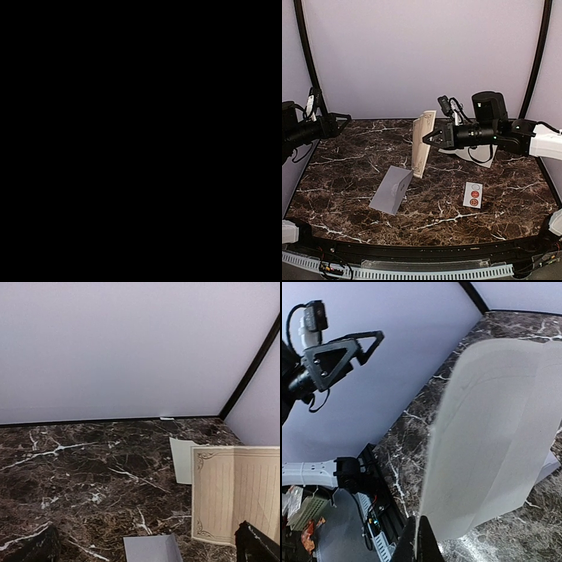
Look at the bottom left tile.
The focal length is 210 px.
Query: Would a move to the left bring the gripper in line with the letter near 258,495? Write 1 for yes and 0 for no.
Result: 0
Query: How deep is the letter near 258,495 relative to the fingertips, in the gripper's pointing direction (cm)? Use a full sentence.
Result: Along the tool axis, the letter near 258,495 sits beyond the tool tip by 12.8 cm.
